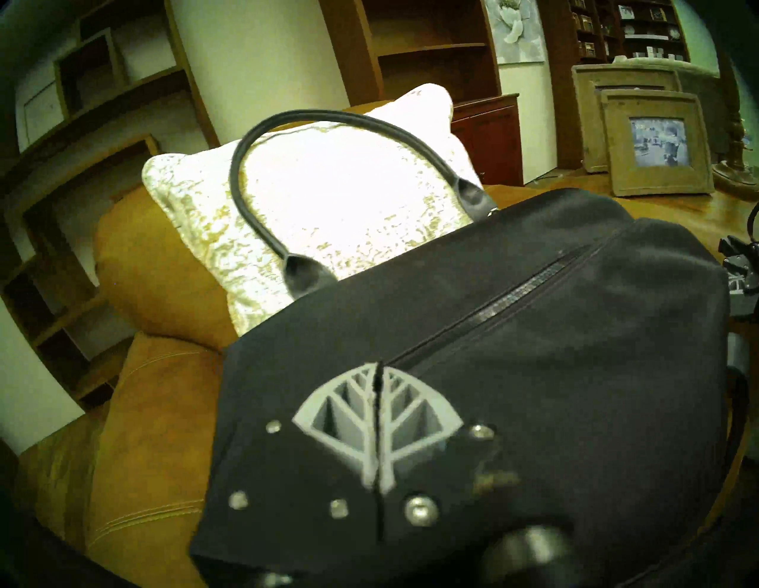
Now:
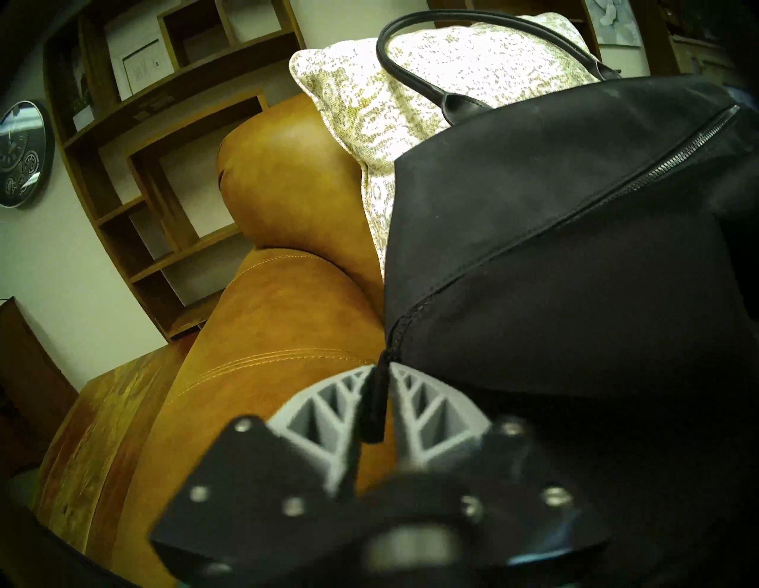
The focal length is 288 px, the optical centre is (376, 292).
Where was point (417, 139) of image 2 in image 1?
[267, 280]
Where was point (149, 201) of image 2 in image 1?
[43, 260]
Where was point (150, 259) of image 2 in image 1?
[51, 317]
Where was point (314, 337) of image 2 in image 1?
[188, 488]
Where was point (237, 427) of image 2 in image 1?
on the gripper
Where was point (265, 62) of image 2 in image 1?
[158, 96]
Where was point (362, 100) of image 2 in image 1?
[211, 234]
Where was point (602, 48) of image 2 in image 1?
[502, 68]
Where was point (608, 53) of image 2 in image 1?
[508, 73]
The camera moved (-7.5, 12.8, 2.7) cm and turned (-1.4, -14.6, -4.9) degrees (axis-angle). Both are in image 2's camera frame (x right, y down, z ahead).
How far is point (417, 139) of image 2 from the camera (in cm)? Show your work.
In image 1: (267, 280)
Lens distortion: small
Without the rotation = (267, 280) rotated by (1.4, 14.6, 4.9) degrees = (346, 268)
Shift in y = 268 - 139 = 129 px
Pixels from centre = 268 - 292 = -24 px
Depth = (focal length · move down - pixels from centre · move ahead) / shift = (288 · 12.8 - (-24) · 2.7) / 129 = (3686.4 - (-64.8)) / 129 = 3751.2 / 129 = 29.1 cm
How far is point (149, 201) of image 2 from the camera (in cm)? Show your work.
In image 1: (43, 260)
Lens distortion: too large to triangulate
Estimated depth ≈ 102.8 cm
